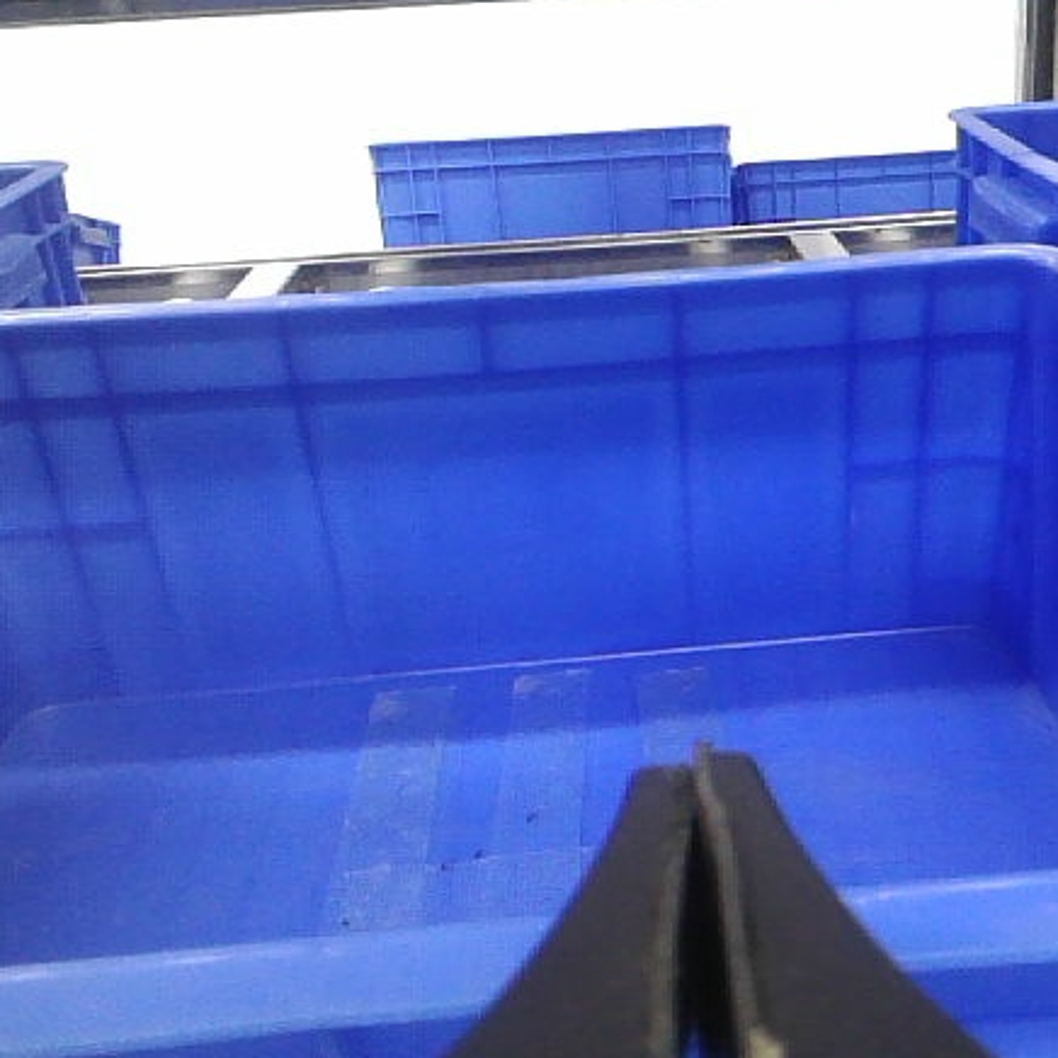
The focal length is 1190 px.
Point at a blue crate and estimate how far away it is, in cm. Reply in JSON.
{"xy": [644, 178], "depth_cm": 126.4}
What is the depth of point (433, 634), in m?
0.46
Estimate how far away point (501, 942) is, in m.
0.15
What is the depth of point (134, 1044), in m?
0.14
